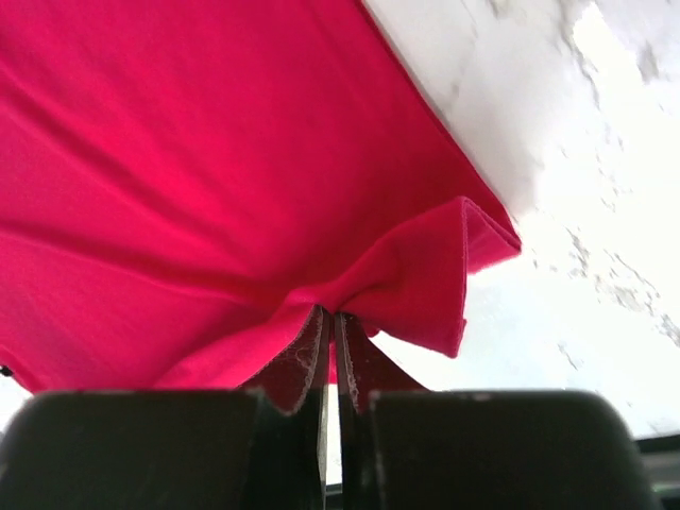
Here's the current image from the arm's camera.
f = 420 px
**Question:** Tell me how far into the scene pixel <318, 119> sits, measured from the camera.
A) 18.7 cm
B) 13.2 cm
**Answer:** A

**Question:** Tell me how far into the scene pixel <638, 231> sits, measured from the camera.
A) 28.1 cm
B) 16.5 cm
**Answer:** B

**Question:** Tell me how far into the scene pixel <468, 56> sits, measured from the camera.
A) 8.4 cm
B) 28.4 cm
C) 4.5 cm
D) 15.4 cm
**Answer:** D

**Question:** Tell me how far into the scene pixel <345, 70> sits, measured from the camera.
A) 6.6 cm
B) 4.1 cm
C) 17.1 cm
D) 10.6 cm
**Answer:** C

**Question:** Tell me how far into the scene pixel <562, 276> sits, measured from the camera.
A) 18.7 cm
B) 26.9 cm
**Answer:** A

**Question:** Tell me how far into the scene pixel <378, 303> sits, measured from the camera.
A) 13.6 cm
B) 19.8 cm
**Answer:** A

